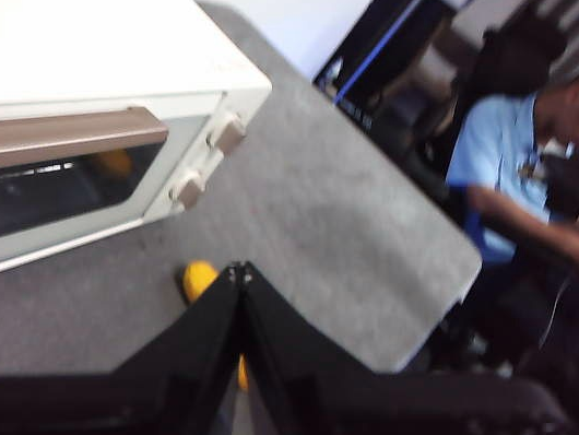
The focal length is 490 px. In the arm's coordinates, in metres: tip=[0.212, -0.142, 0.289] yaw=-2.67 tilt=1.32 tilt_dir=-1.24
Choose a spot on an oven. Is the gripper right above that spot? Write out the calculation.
Oven: at (47, 47)
Going straight down, the gripper lands: below the image
Offset right in the image ~ -0.090 m
Offset up in the image ~ 0.197 m
Image right, in the arm's axes = (cos(yaw), sin(yaw)) = (cos(-2.67), sin(-2.67)) = (-0.891, -0.454)
Image up, in the arm's axes = (-sin(yaw), cos(yaw)) = (0.454, -0.891)
Move = offset right * image right + offset up * image up = -0.090 * (-0.891, -0.454) + 0.197 * (0.454, -0.891) = (0.170, -0.135) m
Goal = tip + move = (0.212, -0.142) + (0.170, -0.135) = (0.382, -0.277) m
Distance to move = sqrt(0.170**2 + (-0.135)**2) = 0.217 m
Lined up (within 0.02 m)? 0.217 >= 0.02, so no
